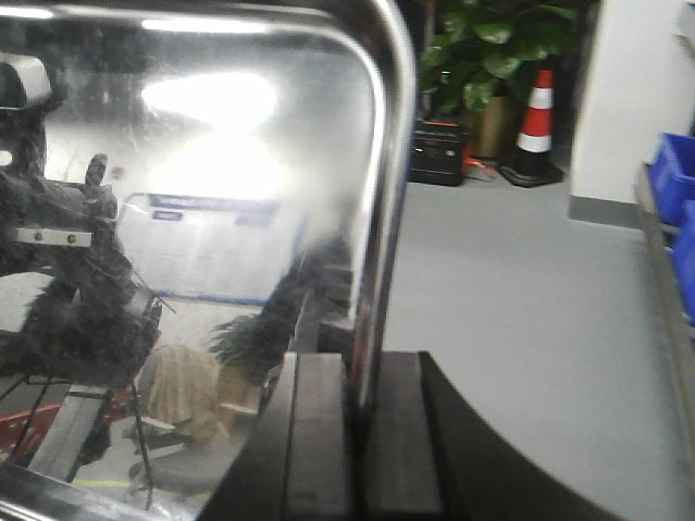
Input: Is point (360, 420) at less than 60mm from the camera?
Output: no
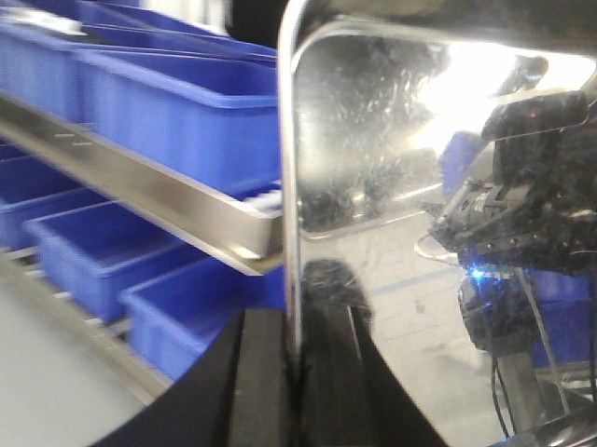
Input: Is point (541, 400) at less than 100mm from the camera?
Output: no
